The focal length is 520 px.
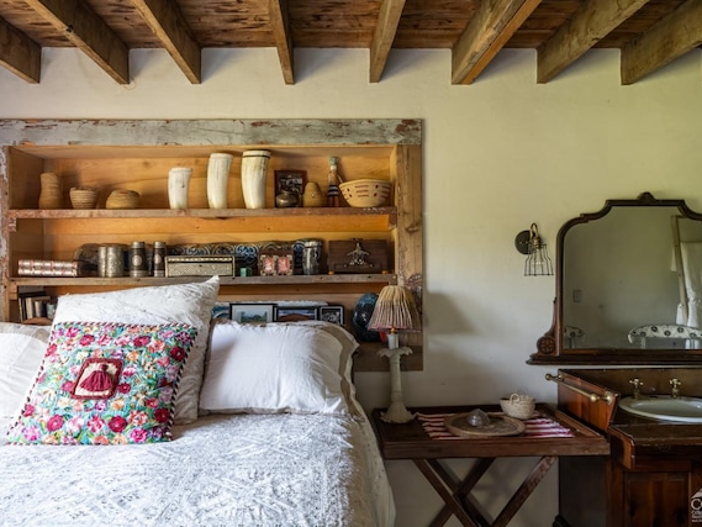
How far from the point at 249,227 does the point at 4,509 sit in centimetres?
165

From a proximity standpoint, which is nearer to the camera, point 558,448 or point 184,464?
point 184,464

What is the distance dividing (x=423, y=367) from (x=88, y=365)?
56.6 inches

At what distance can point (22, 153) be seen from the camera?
2.45 metres

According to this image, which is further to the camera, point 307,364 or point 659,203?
point 659,203

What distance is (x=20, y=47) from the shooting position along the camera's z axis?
2.22 m

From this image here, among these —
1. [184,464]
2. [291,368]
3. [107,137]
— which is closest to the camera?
[184,464]

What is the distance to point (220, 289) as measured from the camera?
2.55m

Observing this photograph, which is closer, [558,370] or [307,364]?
[307,364]

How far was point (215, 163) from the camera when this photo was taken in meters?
2.41

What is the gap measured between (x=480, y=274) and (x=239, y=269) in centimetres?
114

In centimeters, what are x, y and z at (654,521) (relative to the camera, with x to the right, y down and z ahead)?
(114, 97, 197)

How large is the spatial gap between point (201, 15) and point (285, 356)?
141 centimetres

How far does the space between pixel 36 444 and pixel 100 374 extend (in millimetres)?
262

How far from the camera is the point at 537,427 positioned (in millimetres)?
2153

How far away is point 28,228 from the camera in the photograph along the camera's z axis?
2.48m

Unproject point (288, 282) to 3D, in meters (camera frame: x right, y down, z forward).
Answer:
(-0.29, 0.09, 2.39)

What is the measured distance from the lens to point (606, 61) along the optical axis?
248cm

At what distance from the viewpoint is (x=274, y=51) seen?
7.96 feet

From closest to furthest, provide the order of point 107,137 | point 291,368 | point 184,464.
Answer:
point 184,464
point 291,368
point 107,137

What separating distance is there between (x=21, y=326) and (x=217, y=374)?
0.89 m

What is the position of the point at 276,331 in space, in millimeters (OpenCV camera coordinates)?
(-290, 266, 2032)

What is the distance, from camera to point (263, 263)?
2456mm
